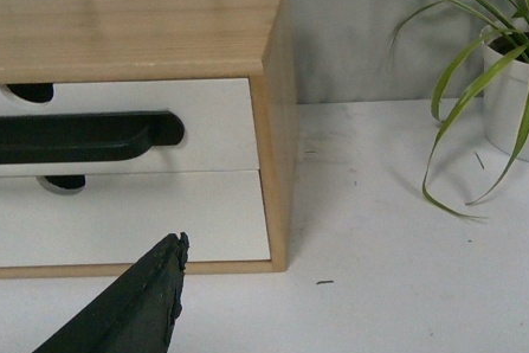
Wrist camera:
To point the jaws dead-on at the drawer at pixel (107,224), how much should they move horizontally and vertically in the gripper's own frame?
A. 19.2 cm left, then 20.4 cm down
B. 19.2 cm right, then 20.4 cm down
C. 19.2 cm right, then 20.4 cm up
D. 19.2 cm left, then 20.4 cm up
A. 19.2 cm left, then 20.4 cm down
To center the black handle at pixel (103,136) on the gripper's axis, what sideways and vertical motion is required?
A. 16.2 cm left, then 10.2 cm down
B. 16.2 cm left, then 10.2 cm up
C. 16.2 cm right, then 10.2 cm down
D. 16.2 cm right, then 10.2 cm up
A. 16.2 cm left, then 10.2 cm down
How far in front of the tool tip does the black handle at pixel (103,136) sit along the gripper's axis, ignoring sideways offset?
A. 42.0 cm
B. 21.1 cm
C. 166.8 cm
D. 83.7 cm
B. 21.1 cm
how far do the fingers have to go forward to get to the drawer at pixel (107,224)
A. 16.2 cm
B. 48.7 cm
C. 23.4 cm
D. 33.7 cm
C. 23.4 cm
